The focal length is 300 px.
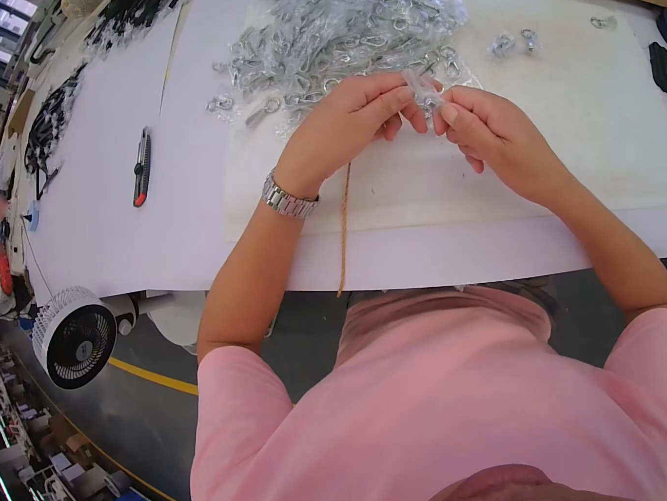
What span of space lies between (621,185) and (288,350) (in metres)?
1.23

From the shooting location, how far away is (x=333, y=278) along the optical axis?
0.35 metres

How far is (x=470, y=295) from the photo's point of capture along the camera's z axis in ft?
1.41

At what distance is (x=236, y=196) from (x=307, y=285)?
166 mm

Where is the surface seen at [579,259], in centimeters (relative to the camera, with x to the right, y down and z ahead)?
(28.9, 1.5, 26.7)

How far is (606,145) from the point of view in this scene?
0.814ft

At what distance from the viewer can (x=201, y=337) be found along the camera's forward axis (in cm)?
33.7

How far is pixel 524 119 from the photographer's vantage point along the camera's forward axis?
19.4 centimetres

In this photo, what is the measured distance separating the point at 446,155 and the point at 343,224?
0.15 m

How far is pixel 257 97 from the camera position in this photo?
1.271ft

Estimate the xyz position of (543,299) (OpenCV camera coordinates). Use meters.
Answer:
(0.352, 0.089, 0.413)

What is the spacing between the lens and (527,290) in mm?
415

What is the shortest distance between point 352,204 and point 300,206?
0.09 meters

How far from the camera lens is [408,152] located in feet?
1.09

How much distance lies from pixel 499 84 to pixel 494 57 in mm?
40

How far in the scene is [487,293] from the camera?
425mm

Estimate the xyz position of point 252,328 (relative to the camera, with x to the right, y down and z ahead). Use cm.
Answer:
(-9.8, 9.2, 33.8)

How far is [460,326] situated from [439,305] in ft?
0.42
